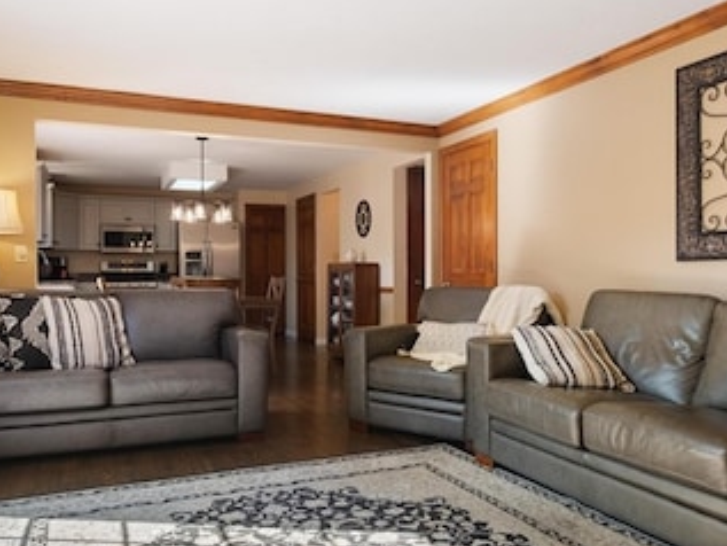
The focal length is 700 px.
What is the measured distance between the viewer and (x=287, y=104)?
556 cm

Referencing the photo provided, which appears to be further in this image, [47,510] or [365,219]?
[365,219]

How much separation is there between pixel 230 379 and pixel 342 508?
145 cm

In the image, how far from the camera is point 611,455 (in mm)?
2753

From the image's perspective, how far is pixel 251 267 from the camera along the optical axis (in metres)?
10.6

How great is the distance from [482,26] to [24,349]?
3.16 metres

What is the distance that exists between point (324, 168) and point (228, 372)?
16.8 ft

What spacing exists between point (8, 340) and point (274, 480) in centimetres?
182

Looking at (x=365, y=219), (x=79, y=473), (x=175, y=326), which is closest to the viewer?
(x=79, y=473)

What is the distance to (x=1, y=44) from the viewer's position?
4.18 metres

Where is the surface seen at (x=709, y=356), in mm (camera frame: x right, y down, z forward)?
(1568, 378, 3087)

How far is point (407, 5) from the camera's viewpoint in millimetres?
3475

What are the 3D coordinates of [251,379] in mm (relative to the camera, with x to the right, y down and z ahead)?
(-668, 639, 4239)

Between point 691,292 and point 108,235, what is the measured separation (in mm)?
8788

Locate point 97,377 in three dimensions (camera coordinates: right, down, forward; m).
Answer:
(-1.48, 0.58, 3.98)

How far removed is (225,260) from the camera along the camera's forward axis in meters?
10.1

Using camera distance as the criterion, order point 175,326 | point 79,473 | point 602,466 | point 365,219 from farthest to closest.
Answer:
point 365,219, point 175,326, point 79,473, point 602,466

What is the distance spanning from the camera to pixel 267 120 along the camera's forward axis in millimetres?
5718

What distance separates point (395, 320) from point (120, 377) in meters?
3.79

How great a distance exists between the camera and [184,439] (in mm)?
4149

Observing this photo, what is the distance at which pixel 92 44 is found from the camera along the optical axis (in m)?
4.14

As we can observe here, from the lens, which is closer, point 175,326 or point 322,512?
point 322,512

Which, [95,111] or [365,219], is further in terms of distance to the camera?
[365,219]
